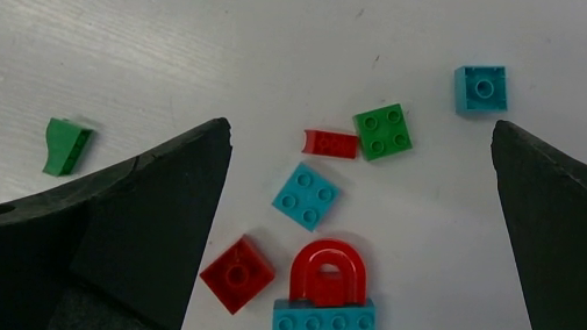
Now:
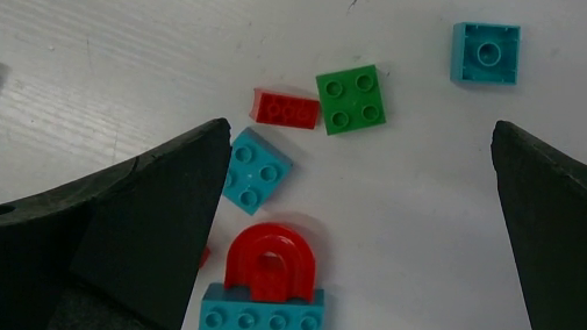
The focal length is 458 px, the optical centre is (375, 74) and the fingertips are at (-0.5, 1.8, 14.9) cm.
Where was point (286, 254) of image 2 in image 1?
[341, 264]
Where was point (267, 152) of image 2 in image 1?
[321, 178]
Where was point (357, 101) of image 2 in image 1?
[389, 131]
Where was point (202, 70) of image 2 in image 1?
[262, 118]
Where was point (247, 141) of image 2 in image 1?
[305, 169]
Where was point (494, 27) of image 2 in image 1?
[486, 68]
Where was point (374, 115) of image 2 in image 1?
[403, 141]
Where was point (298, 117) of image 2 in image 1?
[342, 149]
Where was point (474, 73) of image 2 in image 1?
[475, 105]
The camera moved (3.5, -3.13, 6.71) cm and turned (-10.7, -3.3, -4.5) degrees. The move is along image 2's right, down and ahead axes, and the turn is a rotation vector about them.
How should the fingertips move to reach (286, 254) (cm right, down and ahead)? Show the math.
Same point in image 1: (341, 264)
Lens distortion: small
Corrected for the turn = (341, 264) rotated by (10.7, 3.3, 4.5) degrees = (358, 168)
Disparity in y = 168 − 254 = -86 px
Pixels from centre = 168 − 74 = 94 px
Depth = (focal length × move down − pixels from centre × move ahead) / disparity = (458 × (-3.13) − 94 × 6.71) / (-86) = (-1433.54 − 630.74) / (-86) = -2064.28 / (-86) = 24.0 cm
Right of the camera = (x − centre x) × depth / focal length = (286 − 375) × 24.0 / 458 = -4.7 cm
Down from the camera = (y − centre y) × depth / focal length = (254 − 74) × 24.0 / 458 = 9.4 cm
Offset = (right, down, depth) − fingertips = (-4.7, 9.4, 24.0) − (-0.5, 1.8, 14.9) = (-4.2, 7.6, 9.1) cm
Is that point where the fingertips would close? no
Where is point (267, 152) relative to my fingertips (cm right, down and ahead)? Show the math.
Same point in image 1: (321, 178)
Lens distortion: small
Corrected for the turn = (321, 178) rotated by (10.7, 3.3, 4.5) degrees = (344, 87)
Disparity in x = 344 − 267 = 77 px
Pixels from centre = 344 − 375 = -31 px
Depth = (focal length × move right − pixels from centre × move ahead) / disparity = (458 × 3.5 − (-31) × 6.71) / 77 = (1603 − (-208.01)) / 77 = 1811.01 / 77 = 23.5 cm
Right of the camera = (x − centre x) × depth / focal length = (267 − 375) × 23.5 / 458 = -5.5 cm
Down from the camera = (y − centre y) × depth / focal length = (152 − 74) × 23.5 / 458 = 4.0 cm
Offset = (right, down, depth) − fingertips = (-5.5, 4.0, 23.5) − (-0.5, 1.8, 14.9) = (-5.0, 2.2, 8.6) cm
Is that point where the fingertips would close? no
